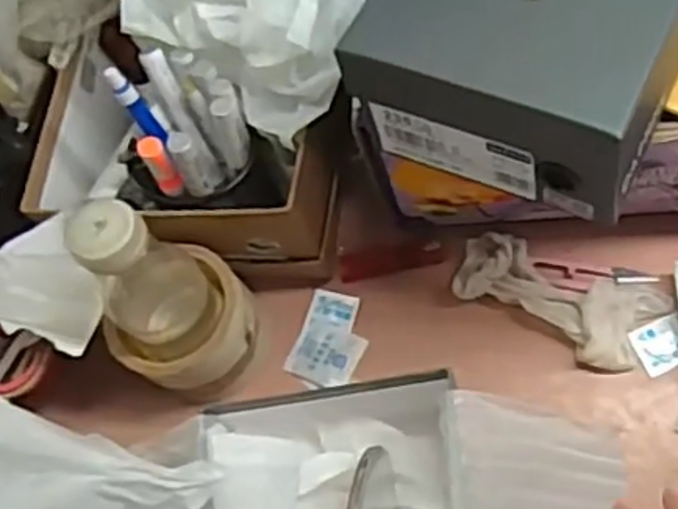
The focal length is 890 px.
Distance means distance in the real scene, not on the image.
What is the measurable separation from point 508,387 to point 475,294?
70mm

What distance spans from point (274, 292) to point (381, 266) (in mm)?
82

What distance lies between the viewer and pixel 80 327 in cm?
63.2

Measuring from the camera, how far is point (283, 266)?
25.86 inches

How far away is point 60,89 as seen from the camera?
66.9cm

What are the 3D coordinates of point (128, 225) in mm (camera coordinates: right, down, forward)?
(-112, -17, 517)

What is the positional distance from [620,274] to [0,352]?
1.456 feet

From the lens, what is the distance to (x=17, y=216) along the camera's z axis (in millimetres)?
628

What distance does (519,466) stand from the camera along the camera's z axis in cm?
52.0

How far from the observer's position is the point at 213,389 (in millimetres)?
622

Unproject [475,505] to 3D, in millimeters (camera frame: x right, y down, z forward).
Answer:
(79, 143, 507)

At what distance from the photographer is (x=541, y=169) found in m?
0.468

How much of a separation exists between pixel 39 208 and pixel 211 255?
0.411ft

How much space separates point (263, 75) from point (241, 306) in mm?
154

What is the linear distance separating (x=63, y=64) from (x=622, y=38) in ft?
1.366

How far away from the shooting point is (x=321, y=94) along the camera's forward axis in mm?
587

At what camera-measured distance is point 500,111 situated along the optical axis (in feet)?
1.480

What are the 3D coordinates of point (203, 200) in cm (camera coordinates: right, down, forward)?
(-8.6, -3.6, 61.1)

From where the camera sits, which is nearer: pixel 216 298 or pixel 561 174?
pixel 561 174
